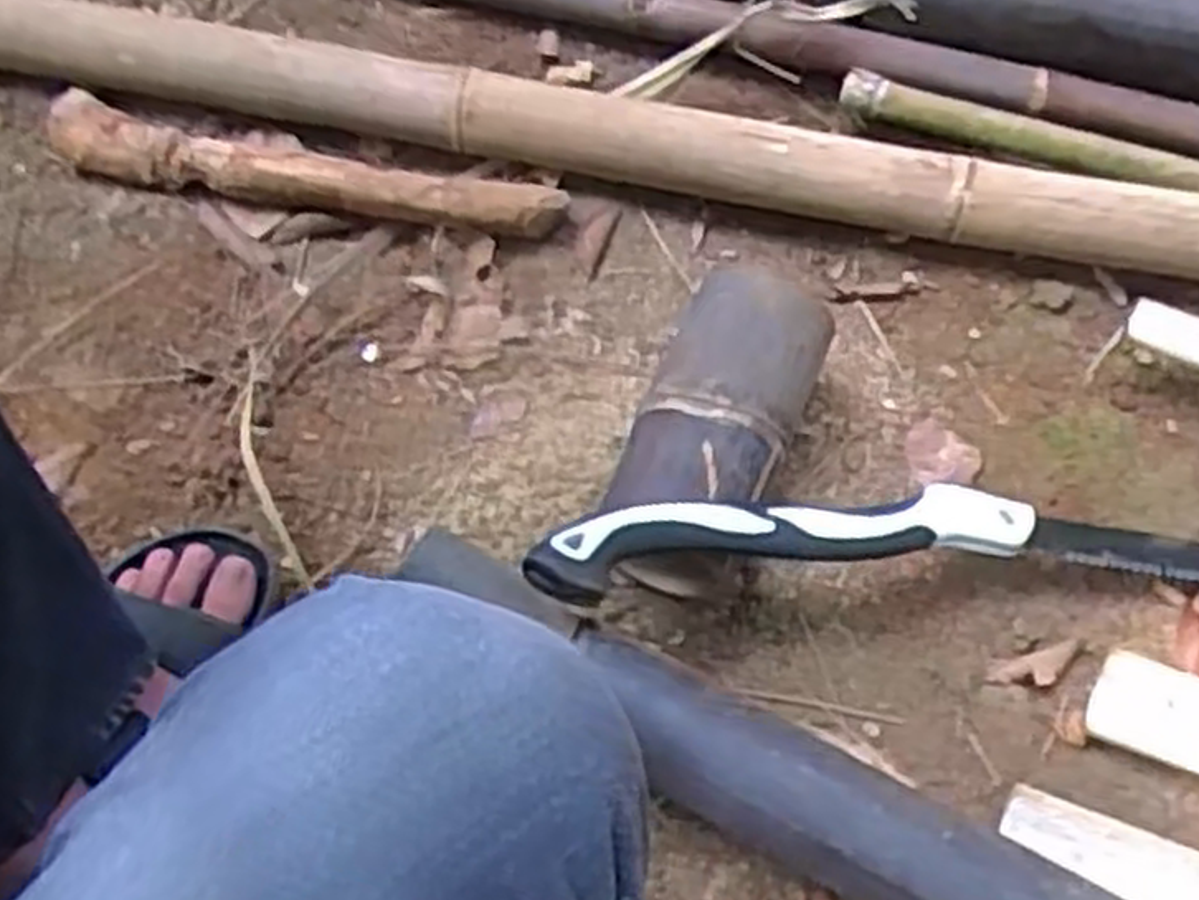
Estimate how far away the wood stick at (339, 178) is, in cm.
95.2
